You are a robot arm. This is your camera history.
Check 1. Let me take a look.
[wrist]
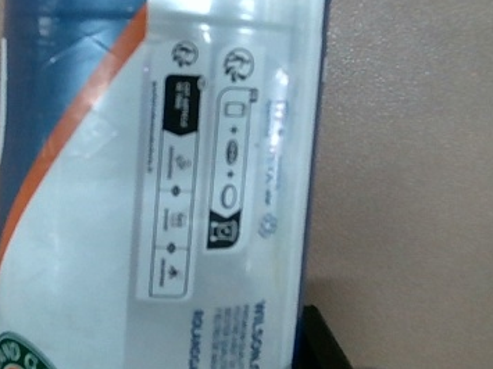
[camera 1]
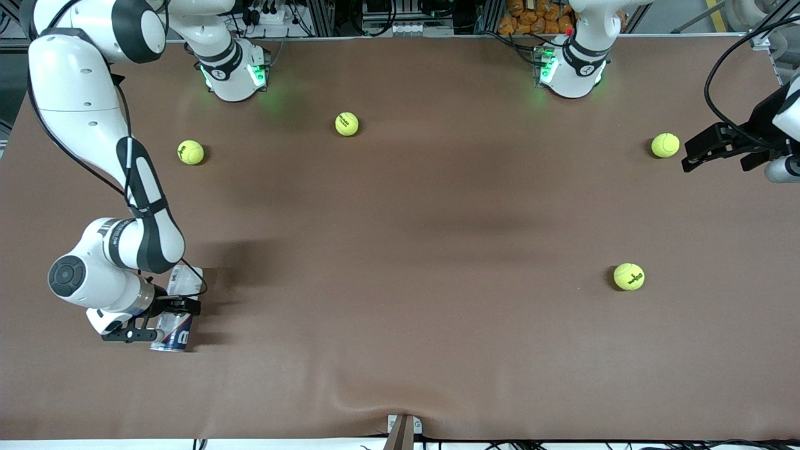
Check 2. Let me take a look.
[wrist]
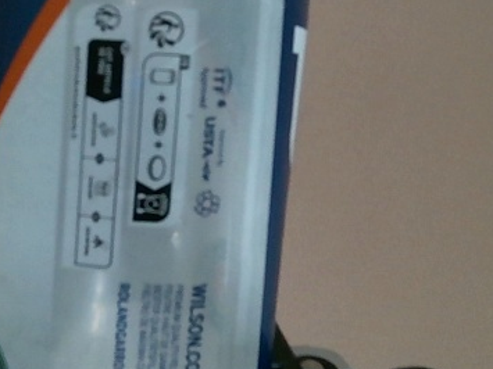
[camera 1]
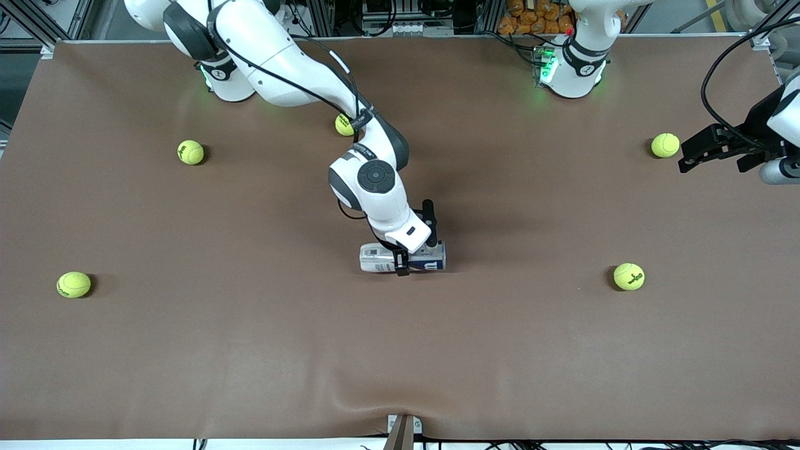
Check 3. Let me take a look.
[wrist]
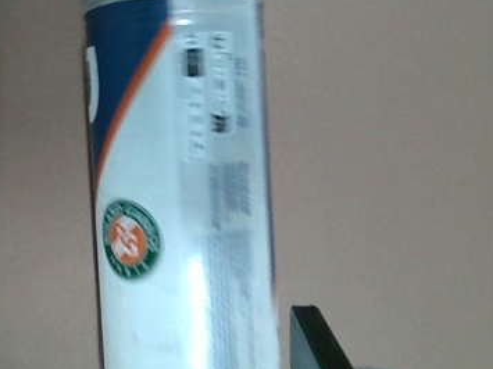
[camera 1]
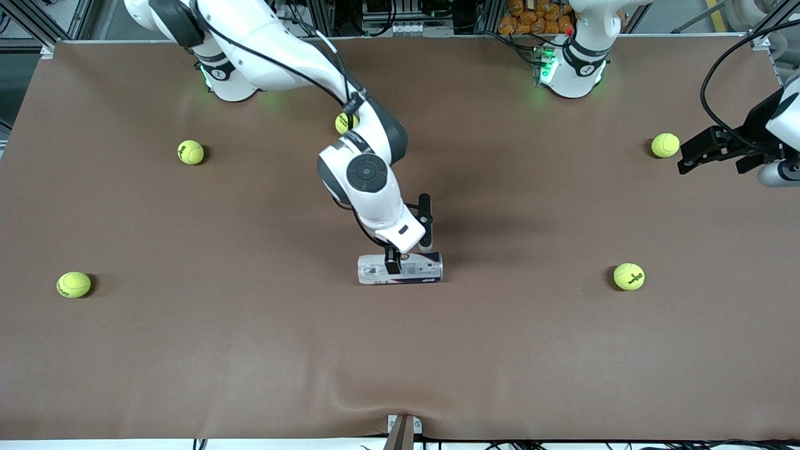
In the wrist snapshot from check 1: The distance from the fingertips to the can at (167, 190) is 7.9 centimetres.
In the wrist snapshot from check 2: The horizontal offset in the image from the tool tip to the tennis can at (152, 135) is 0.7 centimetres to the right.
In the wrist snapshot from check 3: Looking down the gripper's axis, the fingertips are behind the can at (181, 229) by 1.8 centimetres.
